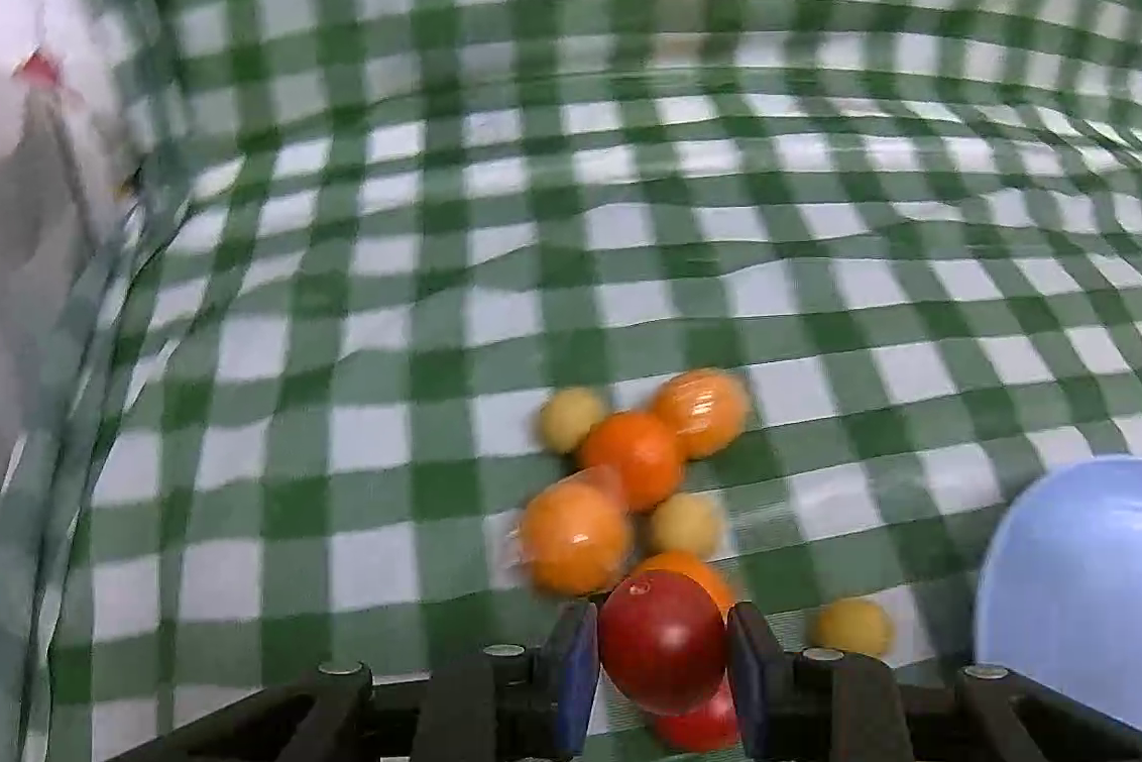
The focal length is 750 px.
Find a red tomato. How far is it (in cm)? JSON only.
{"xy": [662, 631], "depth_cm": 14.1}
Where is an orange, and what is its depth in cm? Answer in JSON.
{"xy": [634, 444], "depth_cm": 27.4}
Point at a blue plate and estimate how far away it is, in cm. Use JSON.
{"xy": [1132, 590], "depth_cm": 27.5}
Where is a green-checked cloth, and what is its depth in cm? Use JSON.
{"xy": [969, 107], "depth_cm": 49.6}
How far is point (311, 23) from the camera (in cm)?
37.0
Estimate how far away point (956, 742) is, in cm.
8.8
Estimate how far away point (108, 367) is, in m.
0.293
